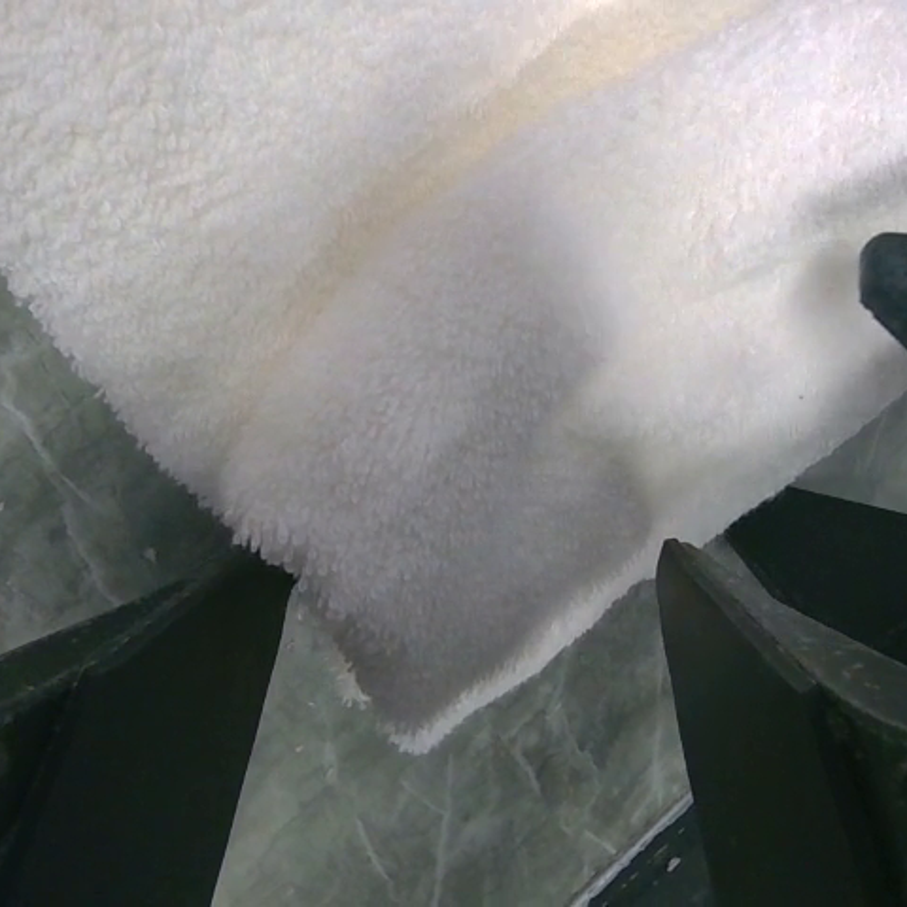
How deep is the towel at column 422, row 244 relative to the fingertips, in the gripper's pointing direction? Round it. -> About 2 cm along the axis.
